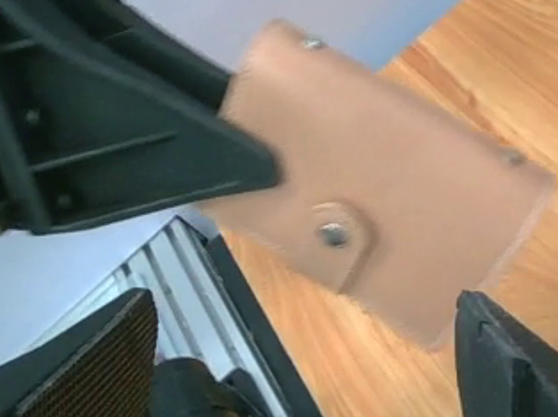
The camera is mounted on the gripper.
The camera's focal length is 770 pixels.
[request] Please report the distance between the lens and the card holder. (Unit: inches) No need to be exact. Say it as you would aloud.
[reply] Ten inches.
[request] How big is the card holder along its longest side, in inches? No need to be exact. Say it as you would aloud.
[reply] Four inches.
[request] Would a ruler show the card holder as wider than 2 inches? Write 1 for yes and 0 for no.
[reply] 1
